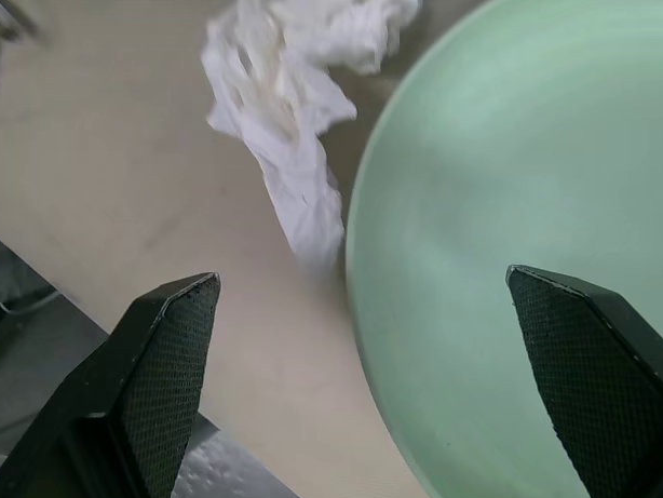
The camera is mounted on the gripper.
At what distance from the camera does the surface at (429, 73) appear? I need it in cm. I'd estimate 13.4 centimeters.
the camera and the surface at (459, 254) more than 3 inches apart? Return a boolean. true
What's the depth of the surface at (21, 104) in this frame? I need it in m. Close to 0.195 meters.
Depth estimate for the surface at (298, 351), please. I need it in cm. That's 15.0 centimeters.
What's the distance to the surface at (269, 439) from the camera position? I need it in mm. That's 147 millimeters.
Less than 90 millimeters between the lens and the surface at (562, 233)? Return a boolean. false
